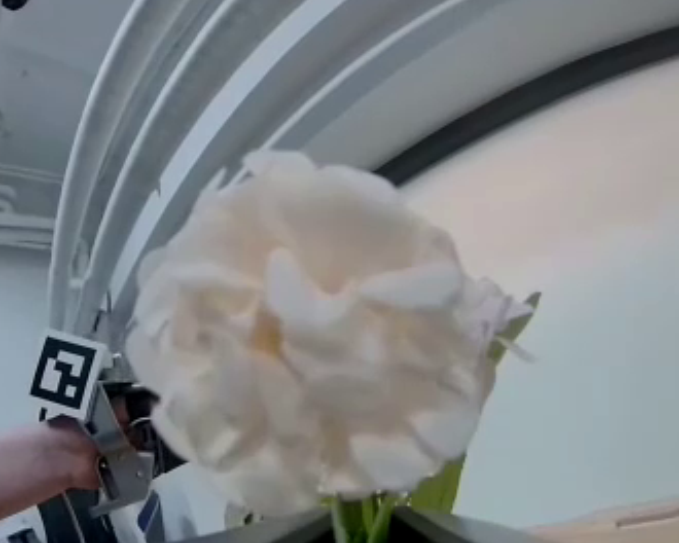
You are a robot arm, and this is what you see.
Operator: what is distance of the spot at pixel (140, 227) to the camera
I need it in centimetres. Roughly is fine.
Robot: About 141 cm.
Operator: does the spot at pixel (126, 453) sit closer to the lens than the spot at pixel (344, 472) does
(yes/no)
Robot: no
Operator: how far away is the spot at pixel (359, 254) from the camera in this shot
I need it in centimetres. Roughly is fine.
Robot: The spot at pixel (359, 254) sits about 9 cm away.
Operator: Depth of the spot at pixel (548, 278) from the viewer, in centimetres? Roughly is fine.
Robot: Maybe 76 cm.
Operator: Please estimate how far the spot at pixel (184, 445) lies from the spot at pixel (431, 186). I need it in centimetres. Roughly is fine.
Robot: Close to 109 cm.
Operator: Find the depth of the spot at pixel (184, 445). I need it in centimetres. Roughly is fine.
Robot: Depth: 8 cm.
